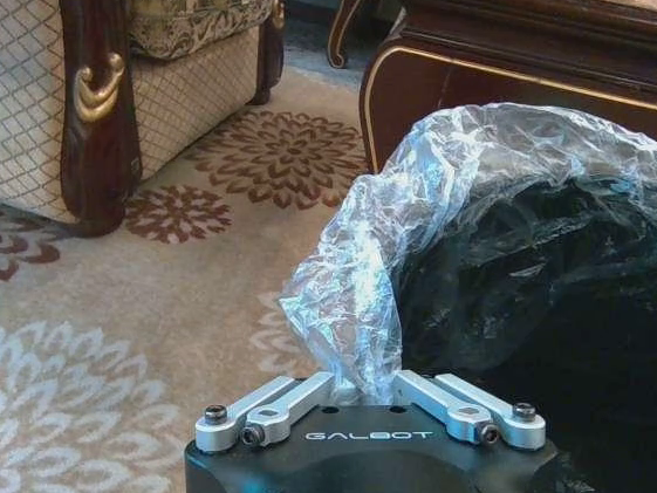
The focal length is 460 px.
### Check whether the distance from the camera to point x=202, y=66 exceeds 3000 mm. (yes/no)
No.

### Is the camera closer to point x=309, y=39 than to point x=280, y=191? (yes/no)
No.

### Point x=316, y=12 farther than point x=319, y=190 by? Measure in mm.
1478 mm.

